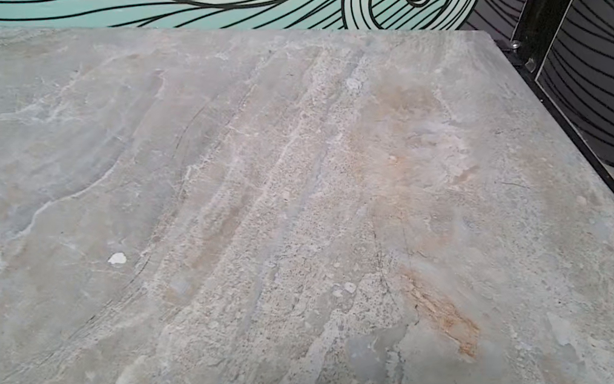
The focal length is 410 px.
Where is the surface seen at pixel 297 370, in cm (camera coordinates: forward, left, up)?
(18.0, 0.4, -7.7)

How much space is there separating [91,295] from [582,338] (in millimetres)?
246

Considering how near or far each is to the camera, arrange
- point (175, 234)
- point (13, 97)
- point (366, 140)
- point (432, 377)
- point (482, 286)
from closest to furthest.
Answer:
point (432, 377), point (482, 286), point (175, 234), point (366, 140), point (13, 97)

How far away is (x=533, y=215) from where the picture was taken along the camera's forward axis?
250 millimetres

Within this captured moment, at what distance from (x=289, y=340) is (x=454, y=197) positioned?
0.141m

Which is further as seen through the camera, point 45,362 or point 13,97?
point 13,97

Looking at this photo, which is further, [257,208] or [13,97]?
[13,97]

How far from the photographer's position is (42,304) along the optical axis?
20.3cm

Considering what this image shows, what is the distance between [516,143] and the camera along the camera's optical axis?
299mm

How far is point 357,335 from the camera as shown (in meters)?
0.192

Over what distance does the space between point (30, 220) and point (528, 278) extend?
27.9 centimetres

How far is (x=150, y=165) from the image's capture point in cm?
27.4

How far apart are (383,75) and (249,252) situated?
208mm

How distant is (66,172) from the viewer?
0.876ft

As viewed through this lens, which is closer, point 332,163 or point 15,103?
point 332,163

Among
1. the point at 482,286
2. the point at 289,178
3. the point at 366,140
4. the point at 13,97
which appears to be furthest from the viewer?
the point at 13,97

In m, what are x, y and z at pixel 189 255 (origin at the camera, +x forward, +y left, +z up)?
(0.224, 0.062, -0.033)

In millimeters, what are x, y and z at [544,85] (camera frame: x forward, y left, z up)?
(445, -265, 109)

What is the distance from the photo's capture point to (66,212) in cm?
24.5

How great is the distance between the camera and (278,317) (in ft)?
0.653

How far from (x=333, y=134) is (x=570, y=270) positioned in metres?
0.173

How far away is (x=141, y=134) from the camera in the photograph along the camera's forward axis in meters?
0.296

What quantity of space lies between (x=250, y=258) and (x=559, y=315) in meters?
0.166
